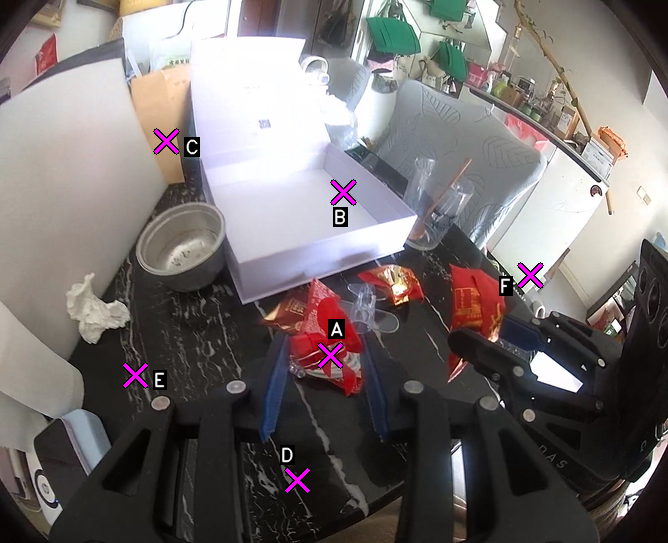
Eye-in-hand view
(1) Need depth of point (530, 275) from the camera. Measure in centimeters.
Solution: Around 128.1 centimeters
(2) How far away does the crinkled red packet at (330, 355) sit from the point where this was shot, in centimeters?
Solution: Around 11.2 centimeters
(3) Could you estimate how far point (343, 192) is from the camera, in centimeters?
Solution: Around 40.6 centimeters
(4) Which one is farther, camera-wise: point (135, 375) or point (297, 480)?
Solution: Point (135, 375)
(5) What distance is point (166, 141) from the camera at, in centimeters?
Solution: Around 30.2 centimeters
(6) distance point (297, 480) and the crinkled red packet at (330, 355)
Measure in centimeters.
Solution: Around 13.4 centimeters
